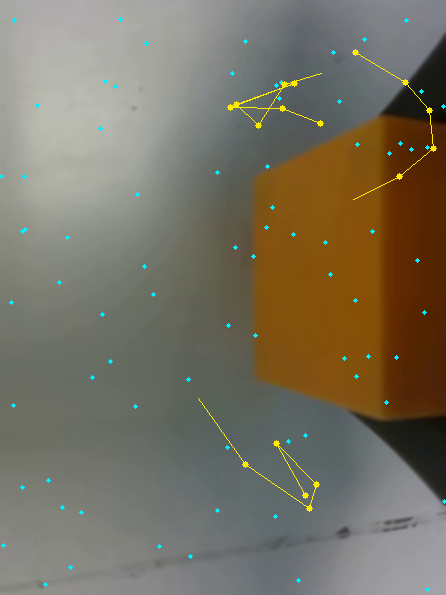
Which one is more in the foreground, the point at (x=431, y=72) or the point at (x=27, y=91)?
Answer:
the point at (x=431, y=72)
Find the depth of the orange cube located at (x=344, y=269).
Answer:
approx. 7.8 cm
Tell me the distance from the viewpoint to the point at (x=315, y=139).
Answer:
approx. 13.5 cm
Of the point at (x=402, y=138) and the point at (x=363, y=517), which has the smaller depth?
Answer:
the point at (x=402, y=138)
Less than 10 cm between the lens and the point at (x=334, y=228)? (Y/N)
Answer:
Y
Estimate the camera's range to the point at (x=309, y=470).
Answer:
approx. 14.2 cm
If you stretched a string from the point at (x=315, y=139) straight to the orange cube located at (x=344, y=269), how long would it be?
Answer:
approx. 6.6 cm
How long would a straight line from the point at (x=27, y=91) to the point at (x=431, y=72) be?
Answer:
approx. 7.7 cm
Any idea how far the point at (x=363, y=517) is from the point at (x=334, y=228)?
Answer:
approx. 10.0 cm
